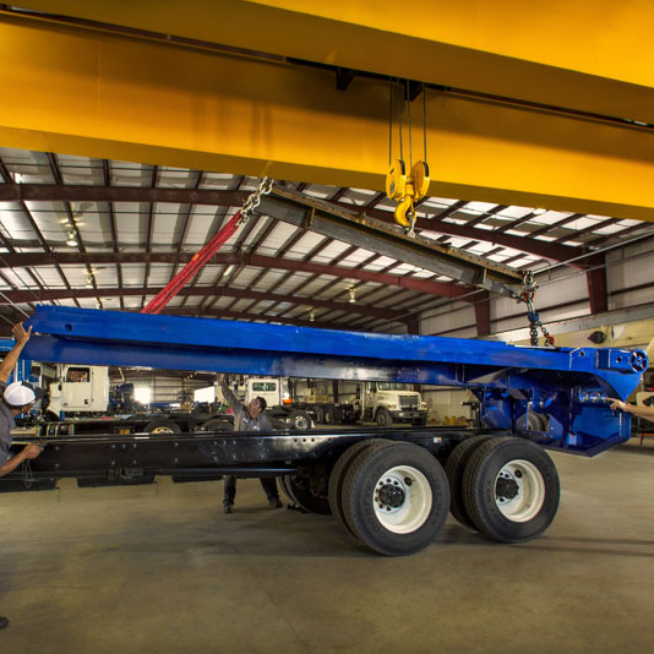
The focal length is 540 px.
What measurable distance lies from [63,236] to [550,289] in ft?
62.3

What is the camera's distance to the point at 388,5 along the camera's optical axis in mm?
4234

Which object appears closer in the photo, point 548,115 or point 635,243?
point 548,115

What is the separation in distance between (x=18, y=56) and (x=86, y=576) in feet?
15.7

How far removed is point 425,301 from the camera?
29.5 metres

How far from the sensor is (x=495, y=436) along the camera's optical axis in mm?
5737

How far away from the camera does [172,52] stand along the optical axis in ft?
18.5

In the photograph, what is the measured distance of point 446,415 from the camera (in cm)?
2812

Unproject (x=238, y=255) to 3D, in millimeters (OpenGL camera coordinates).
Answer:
(-3746, 3013, -22706)

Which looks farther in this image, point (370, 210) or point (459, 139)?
point (370, 210)

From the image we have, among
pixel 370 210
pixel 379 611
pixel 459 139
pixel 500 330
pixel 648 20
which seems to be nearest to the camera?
pixel 379 611

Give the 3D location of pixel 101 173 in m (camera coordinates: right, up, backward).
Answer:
(-5.89, 4.00, -14.01)

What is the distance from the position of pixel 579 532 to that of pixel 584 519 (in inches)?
25.8

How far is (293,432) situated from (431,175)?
340 centimetres

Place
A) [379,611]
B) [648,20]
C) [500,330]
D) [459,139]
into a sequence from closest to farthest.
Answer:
[379,611] → [648,20] → [459,139] → [500,330]

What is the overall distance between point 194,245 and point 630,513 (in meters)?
17.6

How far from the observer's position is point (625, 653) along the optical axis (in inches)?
120

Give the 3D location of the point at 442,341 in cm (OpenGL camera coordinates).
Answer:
(117, -14, -551)

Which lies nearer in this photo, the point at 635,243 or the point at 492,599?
the point at 492,599

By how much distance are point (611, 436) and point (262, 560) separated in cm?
413

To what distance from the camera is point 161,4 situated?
3993 mm

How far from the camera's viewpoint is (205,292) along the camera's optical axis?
27.1 meters

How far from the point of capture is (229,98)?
19.2ft
